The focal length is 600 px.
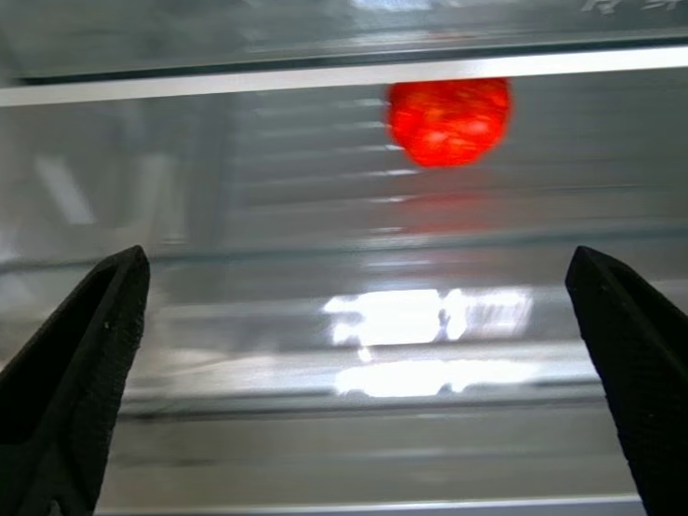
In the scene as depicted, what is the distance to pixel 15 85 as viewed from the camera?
21.4 centimetres

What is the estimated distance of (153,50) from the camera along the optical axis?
0.20 meters

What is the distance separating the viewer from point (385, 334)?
34.7 centimetres

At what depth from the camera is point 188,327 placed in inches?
13.30

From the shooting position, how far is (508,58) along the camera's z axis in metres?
0.21

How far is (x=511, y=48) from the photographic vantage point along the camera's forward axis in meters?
0.21

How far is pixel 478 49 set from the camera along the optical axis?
213 millimetres
